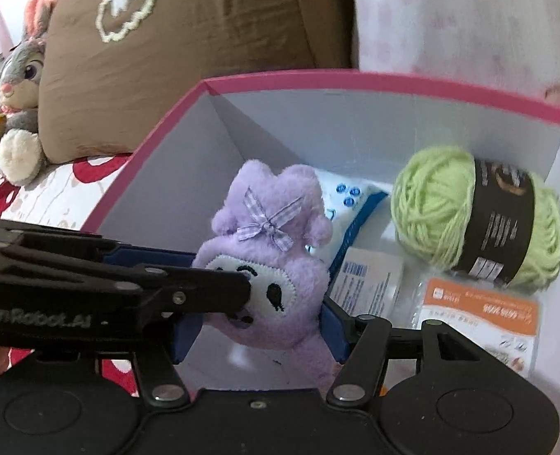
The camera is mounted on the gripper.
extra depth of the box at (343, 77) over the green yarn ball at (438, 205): 26 millimeters
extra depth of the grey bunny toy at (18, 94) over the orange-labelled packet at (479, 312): 294 millimeters
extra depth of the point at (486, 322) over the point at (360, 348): 64 millimeters
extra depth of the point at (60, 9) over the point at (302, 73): 156 millimeters
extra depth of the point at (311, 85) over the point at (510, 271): 56 millimeters
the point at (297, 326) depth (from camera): 124 millimeters
